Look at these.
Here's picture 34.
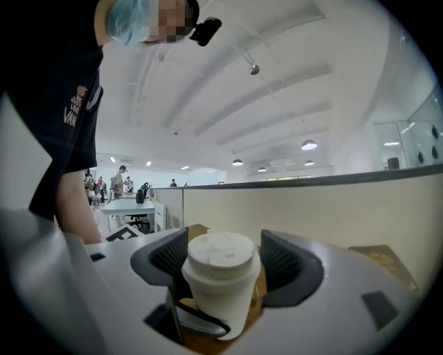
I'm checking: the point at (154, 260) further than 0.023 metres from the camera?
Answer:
yes
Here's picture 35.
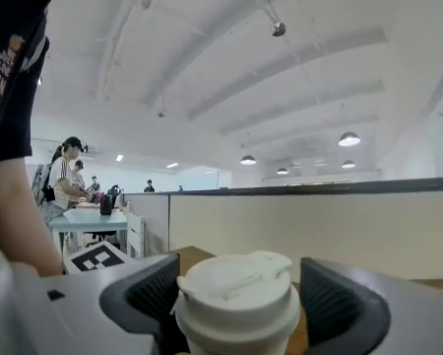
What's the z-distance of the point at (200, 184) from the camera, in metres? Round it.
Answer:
approximately 5.8 metres
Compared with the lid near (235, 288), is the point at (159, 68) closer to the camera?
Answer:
no
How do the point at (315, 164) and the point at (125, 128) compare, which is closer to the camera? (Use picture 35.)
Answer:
the point at (125, 128)
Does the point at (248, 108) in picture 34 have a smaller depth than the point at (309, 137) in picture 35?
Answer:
yes
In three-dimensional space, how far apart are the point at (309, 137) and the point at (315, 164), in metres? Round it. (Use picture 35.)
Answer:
approximately 1.2 metres
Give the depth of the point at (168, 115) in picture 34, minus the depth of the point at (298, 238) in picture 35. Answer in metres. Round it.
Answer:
2.7 metres
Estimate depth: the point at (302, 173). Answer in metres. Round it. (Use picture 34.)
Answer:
approximately 4.8 metres
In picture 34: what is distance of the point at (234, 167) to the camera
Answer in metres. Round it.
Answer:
approximately 6.4 metres
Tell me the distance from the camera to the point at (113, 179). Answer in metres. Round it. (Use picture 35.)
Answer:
approximately 4.5 metres
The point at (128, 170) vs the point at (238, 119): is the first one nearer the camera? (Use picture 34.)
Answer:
no
